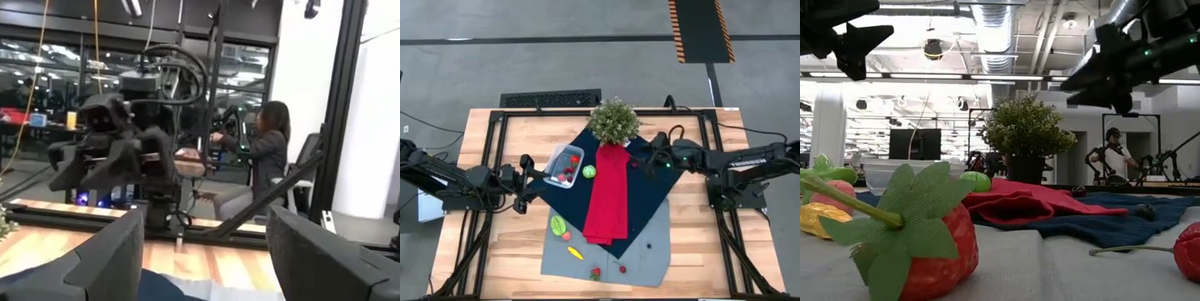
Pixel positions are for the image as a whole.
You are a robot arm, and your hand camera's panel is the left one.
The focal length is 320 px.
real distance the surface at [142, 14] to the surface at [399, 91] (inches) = 125.3
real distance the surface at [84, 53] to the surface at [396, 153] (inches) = 156.1
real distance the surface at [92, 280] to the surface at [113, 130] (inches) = 15.7
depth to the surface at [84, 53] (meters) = 4.106
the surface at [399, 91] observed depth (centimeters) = 382.4
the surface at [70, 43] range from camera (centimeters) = 406.7
